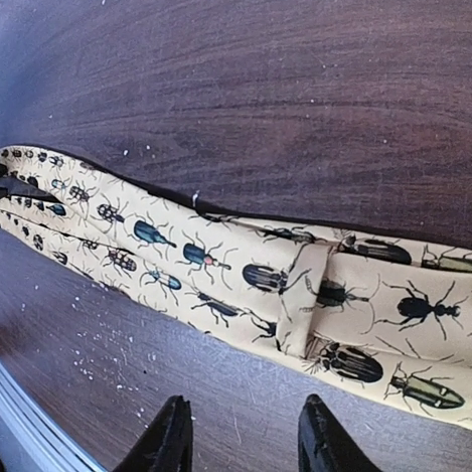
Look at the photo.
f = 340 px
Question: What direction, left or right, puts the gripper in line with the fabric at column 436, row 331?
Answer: Pretty sure it's right.

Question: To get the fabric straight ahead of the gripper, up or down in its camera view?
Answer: It has to go up to point at the fabric.

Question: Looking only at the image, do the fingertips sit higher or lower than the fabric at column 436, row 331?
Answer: The fingertips are lower in the image.

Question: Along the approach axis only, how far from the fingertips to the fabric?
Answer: Close to 1.8 centimeters.

